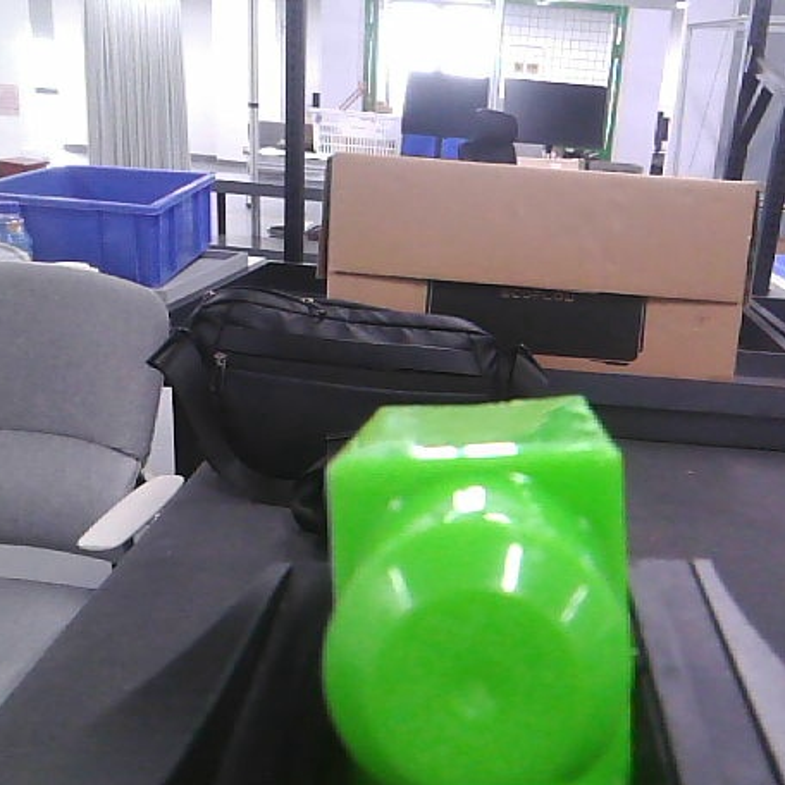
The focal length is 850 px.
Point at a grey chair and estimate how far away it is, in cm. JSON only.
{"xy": [33, 396], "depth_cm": 117.7}
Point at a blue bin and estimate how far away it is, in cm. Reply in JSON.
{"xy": [92, 217], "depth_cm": 142.6}
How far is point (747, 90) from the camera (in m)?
1.780
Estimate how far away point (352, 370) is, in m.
0.770
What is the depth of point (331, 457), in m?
0.676
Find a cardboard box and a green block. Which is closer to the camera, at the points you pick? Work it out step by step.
Cardboard box: pixel (541, 252), depth ~ 89.9 cm
Green block: pixel (477, 515), depth ~ 8.1 cm
Depths: 8.1 < 89.9
Closer: green block
